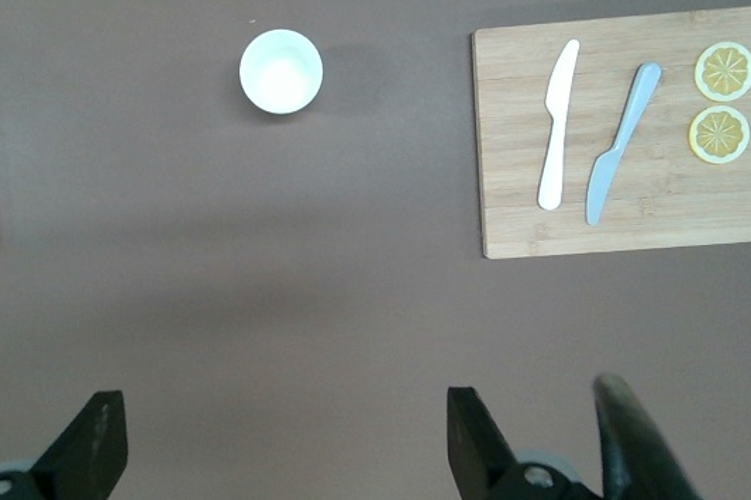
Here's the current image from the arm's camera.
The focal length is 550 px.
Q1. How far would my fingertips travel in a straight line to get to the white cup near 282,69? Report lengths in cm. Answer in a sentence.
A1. The straight-line distance between the gripper tips and the white cup near 282,69 is 42.6 centimetres.

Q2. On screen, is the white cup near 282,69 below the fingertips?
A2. No.

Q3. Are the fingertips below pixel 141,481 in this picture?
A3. No.

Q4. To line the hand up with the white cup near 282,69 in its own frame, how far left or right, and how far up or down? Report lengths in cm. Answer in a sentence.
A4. In gripper coordinates, pointing the fingers straight at the white cup near 282,69 calls for a shift of 2.5 centimetres left and 14.3 centimetres up.

